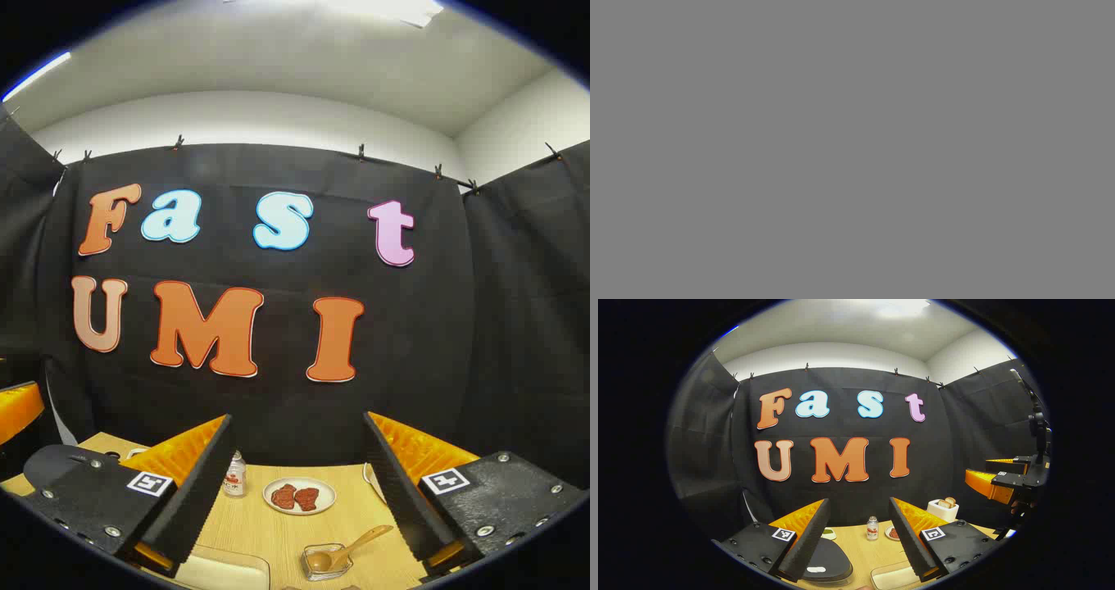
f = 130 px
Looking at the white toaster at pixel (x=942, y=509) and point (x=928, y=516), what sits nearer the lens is point (x=928, y=516).
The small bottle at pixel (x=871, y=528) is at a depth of 54.0cm.
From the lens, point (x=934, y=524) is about 6.8cm away.
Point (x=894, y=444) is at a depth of 81.6cm.
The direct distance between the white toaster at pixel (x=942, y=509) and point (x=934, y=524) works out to 72.6cm.
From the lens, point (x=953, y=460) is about 84.9cm away.
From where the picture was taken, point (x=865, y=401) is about 81.7cm away.
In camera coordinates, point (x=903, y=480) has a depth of 81.6cm.
